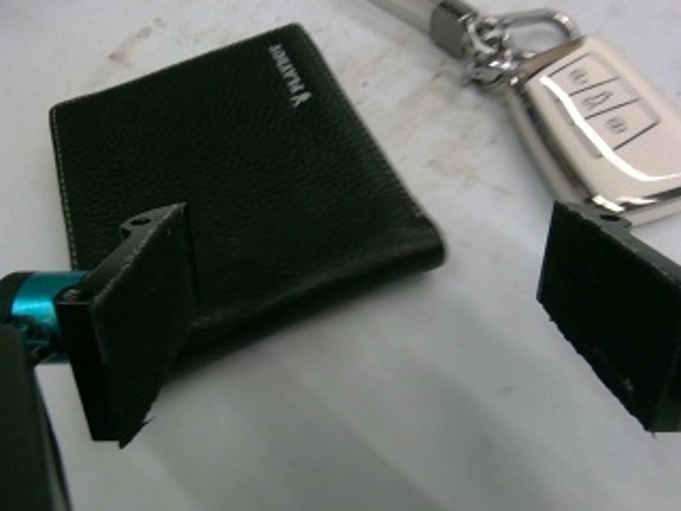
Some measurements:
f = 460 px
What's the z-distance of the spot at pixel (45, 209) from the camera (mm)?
Approximately 160 millimetres.
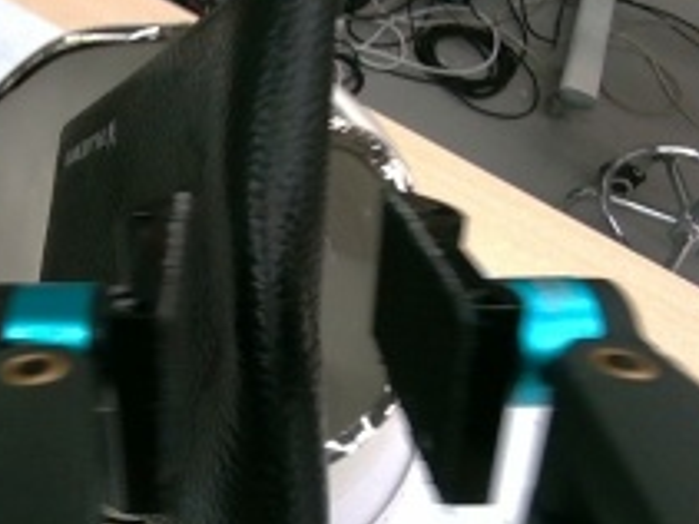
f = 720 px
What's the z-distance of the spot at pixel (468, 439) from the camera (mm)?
Approximately 91 millimetres.
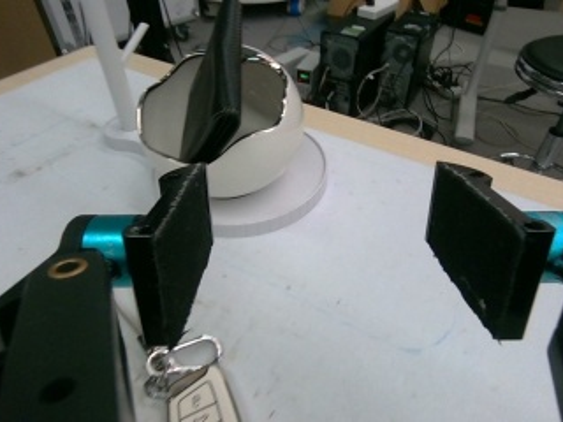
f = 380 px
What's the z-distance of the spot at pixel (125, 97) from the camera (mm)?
Approximately 396 millimetres.
